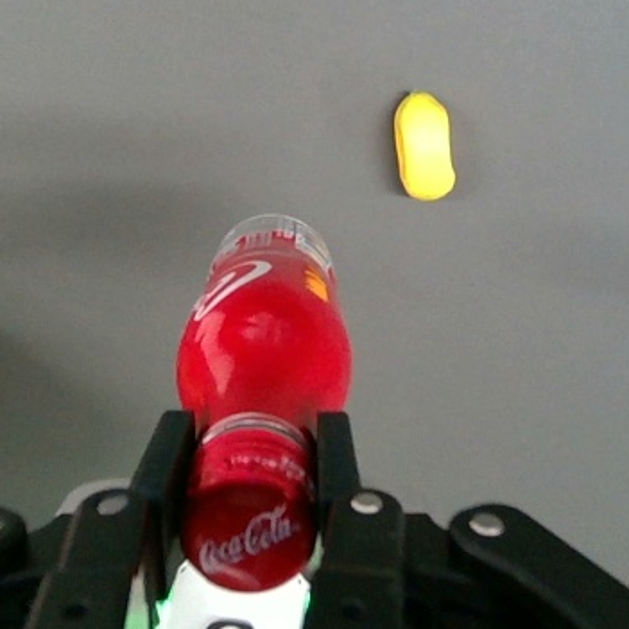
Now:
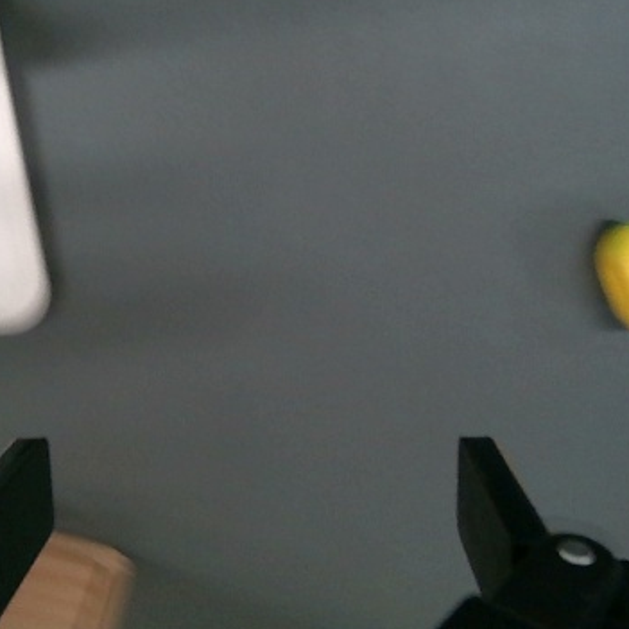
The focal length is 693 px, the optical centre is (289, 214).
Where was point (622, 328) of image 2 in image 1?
[406, 198]
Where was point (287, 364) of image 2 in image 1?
[112, 155]
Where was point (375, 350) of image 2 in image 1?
[190, 161]
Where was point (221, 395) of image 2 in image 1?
[50, 168]
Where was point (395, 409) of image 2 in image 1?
[197, 220]
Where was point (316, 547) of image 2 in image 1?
[109, 330]
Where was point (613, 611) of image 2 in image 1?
on the gripper
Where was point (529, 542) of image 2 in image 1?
on the gripper
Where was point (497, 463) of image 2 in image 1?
on the gripper
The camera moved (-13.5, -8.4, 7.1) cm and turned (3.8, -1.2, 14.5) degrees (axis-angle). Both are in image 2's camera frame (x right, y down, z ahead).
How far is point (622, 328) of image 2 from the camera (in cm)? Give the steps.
In image 1: (406, 198)
Lens distortion: small
Without the rotation = (406, 198) rotated by (-3.8, 1.2, -14.5) degrees = (419, 213)
Disparity in x = 419 - 622 = -203 px
Pixels from centre = 419 - 289 = 130 px
Depth = (focal length · move right - pixels from centre · move ahead) / disparity = (693 · (-13.5) - 130 · 7.1) / (-203) = (-9355.5 - 923) / (-203) = -10278.5 / (-203) = 50.6 cm
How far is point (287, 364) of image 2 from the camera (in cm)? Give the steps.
In image 1: (112, 155)
Lens distortion: small
Without the rotation = (112, 155) rotated by (-3.8, 1.2, -14.5) degrees = (124, 245)
Disparity in x = 124 - 287 = -163 px
Pixels from centre = 124 - 289 = -165 px
Depth = (focal length · move right - pixels from centre · move ahead) / disparity = (693 · (-13.5) - (-165) · 7.1) / (-163) = (-9355.5 - (-1171.5)) / (-163) = -8184 / (-163) = 50.2 cm
